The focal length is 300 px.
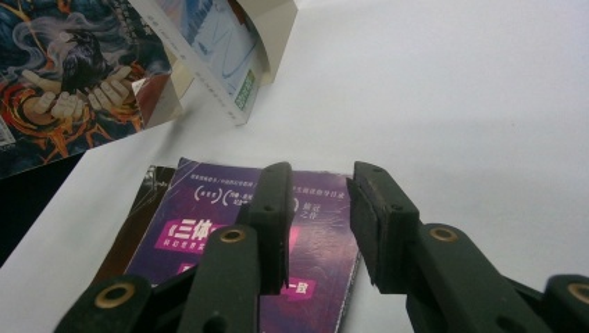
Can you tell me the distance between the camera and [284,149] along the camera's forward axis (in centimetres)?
26.1

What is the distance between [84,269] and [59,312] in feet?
0.135

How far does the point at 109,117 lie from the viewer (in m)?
0.310

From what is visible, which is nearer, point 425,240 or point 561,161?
point 425,240

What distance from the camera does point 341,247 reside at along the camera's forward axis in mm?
165

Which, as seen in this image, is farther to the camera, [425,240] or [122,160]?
[122,160]

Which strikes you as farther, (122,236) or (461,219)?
(122,236)

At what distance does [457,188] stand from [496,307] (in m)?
0.140

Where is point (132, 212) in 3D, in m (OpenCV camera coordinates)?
(-0.160, 0.046, 0.298)

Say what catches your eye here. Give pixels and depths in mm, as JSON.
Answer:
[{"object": "flat purple-covered magazine", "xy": [184, 236], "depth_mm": 226}]

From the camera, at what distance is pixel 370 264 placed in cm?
8.3

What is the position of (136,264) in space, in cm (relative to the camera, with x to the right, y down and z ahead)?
(-12.4, 7.7, 23.7)

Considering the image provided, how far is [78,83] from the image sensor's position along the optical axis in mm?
289

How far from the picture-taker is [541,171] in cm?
15.8

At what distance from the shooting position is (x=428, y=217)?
0.568 ft

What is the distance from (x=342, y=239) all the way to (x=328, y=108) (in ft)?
0.427

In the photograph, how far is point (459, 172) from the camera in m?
0.179

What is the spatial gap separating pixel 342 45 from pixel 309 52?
3.8cm
